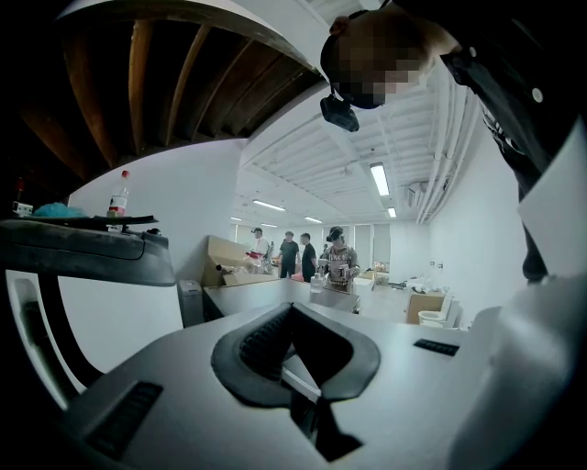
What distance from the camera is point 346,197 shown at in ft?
12.498

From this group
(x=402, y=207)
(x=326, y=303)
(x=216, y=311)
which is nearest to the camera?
(x=216, y=311)

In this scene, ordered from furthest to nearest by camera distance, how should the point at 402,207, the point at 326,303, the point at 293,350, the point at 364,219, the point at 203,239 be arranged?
1. the point at 364,219
2. the point at 402,207
3. the point at 203,239
4. the point at 326,303
5. the point at 293,350

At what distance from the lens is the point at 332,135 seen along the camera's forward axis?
1.368 meters

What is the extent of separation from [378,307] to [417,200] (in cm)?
285.3

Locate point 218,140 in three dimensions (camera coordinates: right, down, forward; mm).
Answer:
(-871, -1153, 1371)

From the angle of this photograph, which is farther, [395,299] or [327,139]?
[395,299]

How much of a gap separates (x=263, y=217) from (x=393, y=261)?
5221 mm

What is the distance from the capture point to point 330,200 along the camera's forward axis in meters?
4.136

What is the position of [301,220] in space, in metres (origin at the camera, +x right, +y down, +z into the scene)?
(0.421, -0.589, 5.389)

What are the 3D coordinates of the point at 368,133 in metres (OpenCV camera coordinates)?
(1.040, -1.371, 1.455)

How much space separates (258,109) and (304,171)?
1.705 m

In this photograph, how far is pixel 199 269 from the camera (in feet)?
4.316

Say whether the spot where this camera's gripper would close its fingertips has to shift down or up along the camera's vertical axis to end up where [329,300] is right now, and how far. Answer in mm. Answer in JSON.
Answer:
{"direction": "down", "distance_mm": 240}

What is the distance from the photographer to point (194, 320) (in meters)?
0.904

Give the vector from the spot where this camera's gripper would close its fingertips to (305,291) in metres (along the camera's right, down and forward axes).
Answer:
(0.074, 0.245, 0.594)

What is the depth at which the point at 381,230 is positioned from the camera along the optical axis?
4.673 m

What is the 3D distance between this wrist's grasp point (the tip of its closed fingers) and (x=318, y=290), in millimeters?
631

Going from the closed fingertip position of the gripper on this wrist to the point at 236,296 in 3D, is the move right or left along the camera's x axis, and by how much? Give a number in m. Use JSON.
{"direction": "left", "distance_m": 0.240}

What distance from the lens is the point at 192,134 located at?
3.245 ft

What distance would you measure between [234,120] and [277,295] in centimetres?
172.4

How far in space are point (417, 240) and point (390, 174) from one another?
11.013ft

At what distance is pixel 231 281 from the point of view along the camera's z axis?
842mm

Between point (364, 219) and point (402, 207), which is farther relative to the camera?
point (364, 219)

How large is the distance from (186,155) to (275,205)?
11.388 ft

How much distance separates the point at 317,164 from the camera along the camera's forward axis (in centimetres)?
238.1
